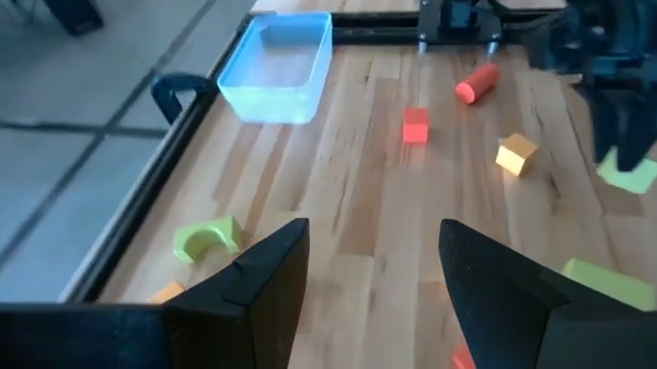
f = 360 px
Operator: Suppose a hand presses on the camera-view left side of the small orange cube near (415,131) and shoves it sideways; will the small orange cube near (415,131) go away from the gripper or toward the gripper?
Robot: away from the gripper
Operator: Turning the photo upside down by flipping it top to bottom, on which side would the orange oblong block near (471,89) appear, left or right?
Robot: right
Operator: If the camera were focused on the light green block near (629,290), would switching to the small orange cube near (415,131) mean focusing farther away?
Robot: yes
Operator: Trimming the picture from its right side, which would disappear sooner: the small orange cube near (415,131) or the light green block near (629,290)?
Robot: the light green block
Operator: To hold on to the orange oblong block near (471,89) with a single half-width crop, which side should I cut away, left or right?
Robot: left
